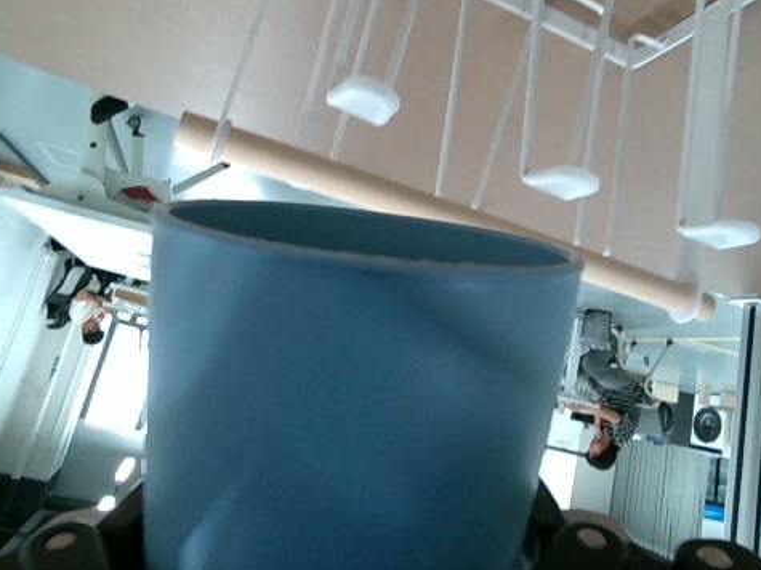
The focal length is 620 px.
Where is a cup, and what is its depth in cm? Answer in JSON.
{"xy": [353, 391], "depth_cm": 8.3}
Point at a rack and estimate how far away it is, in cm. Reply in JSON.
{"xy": [582, 36], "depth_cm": 38.2}
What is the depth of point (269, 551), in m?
0.088
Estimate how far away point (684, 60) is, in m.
0.392
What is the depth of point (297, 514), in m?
0.086
